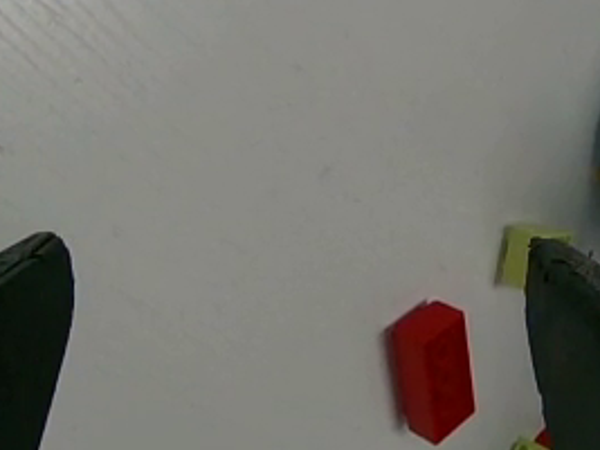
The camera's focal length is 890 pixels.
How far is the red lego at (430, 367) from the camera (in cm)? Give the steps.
Physical span ≈ 6.9 cm
Opposite edges: (423, 305), (440, 439)
Span in pixels = √((440 − 423)² + (439 − 305)²) = 135 px
Depth = focal length × physical span / span in pixels = 890 × 6.9 / 135 = 45.5 cm
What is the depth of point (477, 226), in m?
0.46
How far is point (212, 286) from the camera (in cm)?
35.0
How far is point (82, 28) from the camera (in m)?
0.29
